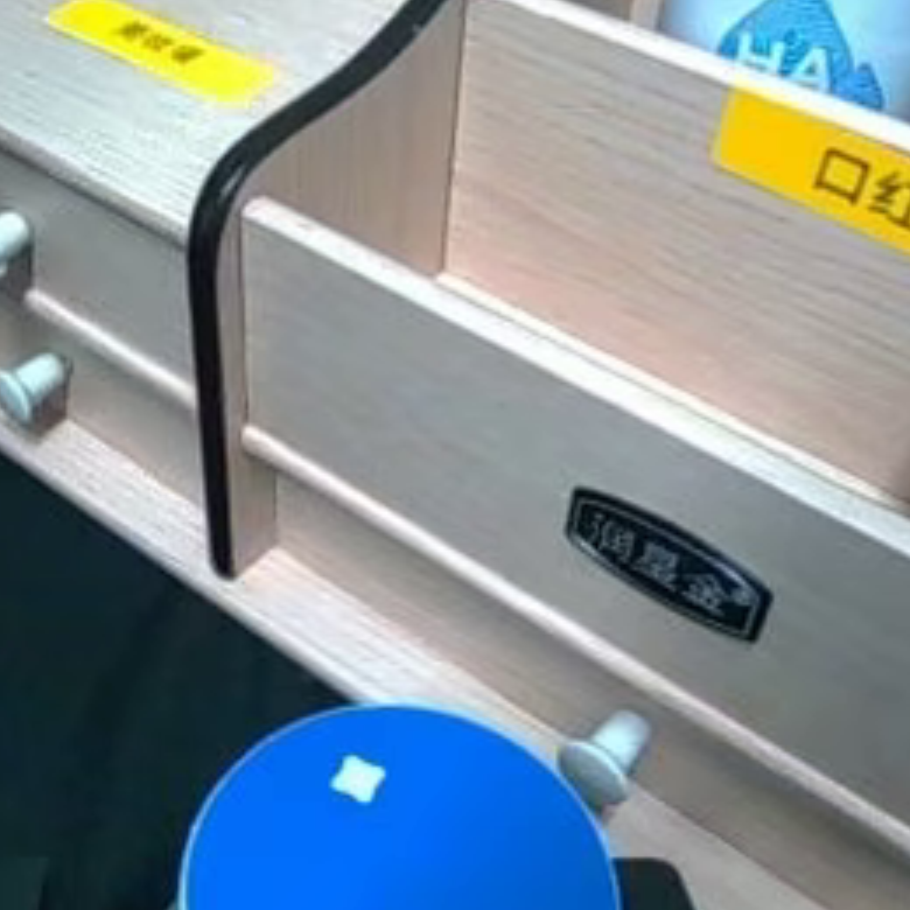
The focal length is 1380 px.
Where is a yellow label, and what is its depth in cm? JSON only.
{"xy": [859, 183], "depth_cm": 19.7}
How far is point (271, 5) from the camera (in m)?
0.266
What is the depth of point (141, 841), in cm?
23.2
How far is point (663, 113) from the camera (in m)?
0.214
